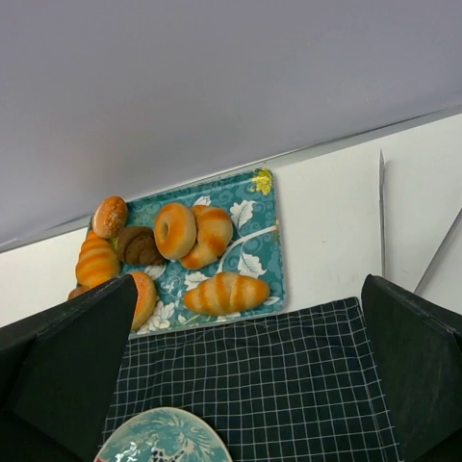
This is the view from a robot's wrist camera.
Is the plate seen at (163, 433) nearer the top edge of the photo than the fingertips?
no
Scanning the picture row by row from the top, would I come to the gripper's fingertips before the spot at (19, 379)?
yes
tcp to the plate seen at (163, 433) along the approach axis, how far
approx. 1.6 inches
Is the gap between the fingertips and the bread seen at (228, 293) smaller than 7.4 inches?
no
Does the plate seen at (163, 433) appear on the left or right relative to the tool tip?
left
